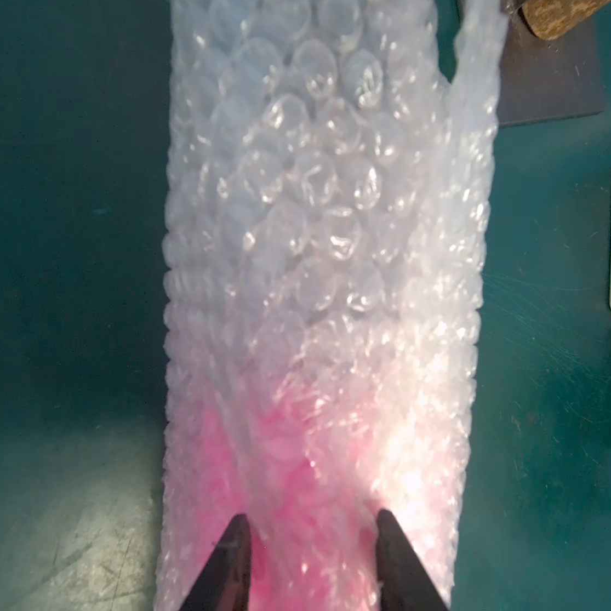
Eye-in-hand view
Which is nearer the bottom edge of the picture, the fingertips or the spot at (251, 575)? the spot at (251, 575)
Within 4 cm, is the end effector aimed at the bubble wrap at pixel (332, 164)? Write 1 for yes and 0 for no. 0
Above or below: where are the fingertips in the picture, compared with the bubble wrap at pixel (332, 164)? below
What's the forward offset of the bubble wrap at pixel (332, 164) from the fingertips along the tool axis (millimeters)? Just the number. 16
